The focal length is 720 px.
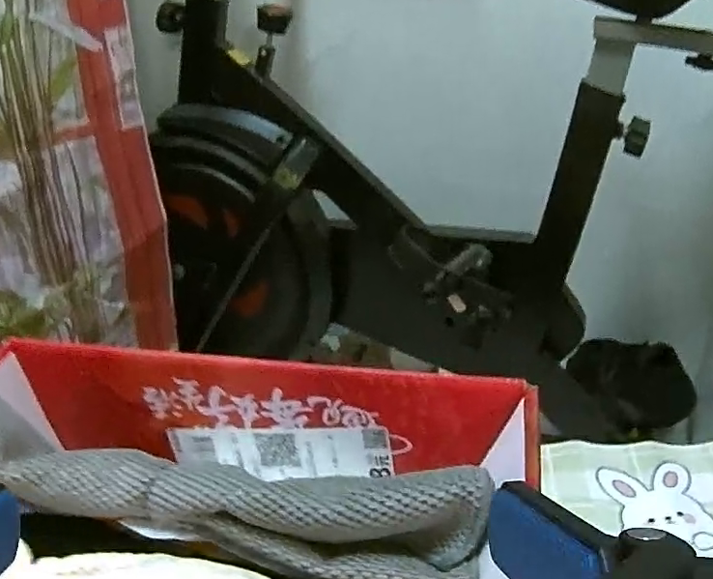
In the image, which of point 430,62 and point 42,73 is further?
point 430,62

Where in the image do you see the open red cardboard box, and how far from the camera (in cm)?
(521, 417), 34.5 cm

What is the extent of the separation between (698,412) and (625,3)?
778 mm

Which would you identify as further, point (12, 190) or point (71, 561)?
point (12, 190)

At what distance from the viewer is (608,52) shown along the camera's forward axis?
2.808 ft

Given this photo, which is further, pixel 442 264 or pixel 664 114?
pixel 664 114

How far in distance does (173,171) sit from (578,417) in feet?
2.56

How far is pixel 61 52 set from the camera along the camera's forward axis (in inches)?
33.06

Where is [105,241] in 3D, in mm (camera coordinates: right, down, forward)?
(-354, -70, 979)

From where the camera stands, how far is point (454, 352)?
3.797 ft

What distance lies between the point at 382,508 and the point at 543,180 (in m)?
1.04

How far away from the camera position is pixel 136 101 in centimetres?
99.0

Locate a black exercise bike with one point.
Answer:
(385, 185)

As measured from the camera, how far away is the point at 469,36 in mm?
1185

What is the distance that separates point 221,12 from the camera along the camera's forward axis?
102.7 centimetres

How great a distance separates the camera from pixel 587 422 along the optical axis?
1.16 meters

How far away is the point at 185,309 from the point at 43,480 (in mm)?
975

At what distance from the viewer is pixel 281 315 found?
48.56 inches

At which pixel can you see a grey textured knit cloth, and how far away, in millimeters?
[250,499], 303 millimeters

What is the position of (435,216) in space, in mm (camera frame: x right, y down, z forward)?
(149, -137, 1347)
